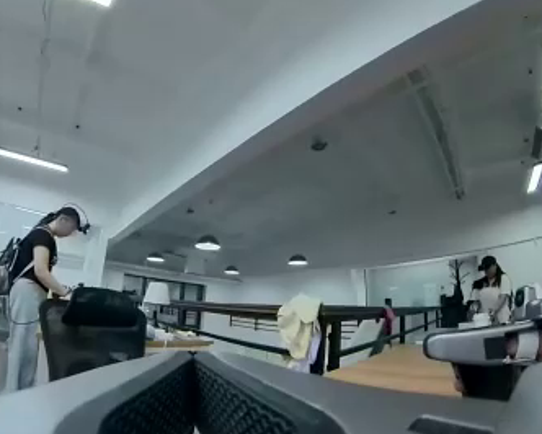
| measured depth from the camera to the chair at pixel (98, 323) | 0.81 m |
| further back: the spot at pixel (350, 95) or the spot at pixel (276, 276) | the spot at pixel (276, 276) |
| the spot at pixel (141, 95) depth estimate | 2.89 m |
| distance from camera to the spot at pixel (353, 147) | 3.56 m |
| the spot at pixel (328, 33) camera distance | 1.49 m |
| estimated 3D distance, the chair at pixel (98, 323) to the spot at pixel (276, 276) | 6.97 m |
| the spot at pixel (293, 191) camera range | 4.64 m |
